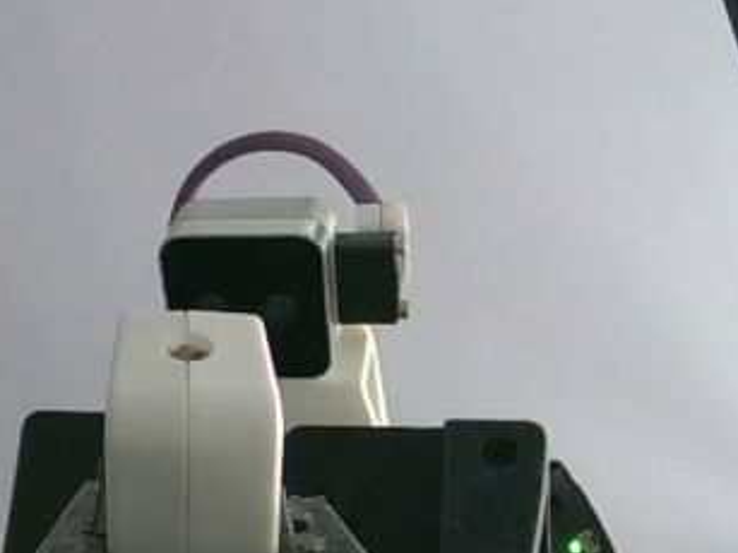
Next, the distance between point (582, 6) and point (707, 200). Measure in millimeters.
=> around 204 millimeters
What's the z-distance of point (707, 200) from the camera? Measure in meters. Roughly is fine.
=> around 0.98 meters
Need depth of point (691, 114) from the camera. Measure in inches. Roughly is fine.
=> around 39 inches
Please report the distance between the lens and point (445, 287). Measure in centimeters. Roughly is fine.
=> around 90 centimeters
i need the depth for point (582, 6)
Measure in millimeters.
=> around 958 millimeters
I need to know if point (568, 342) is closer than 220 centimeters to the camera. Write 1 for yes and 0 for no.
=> 1
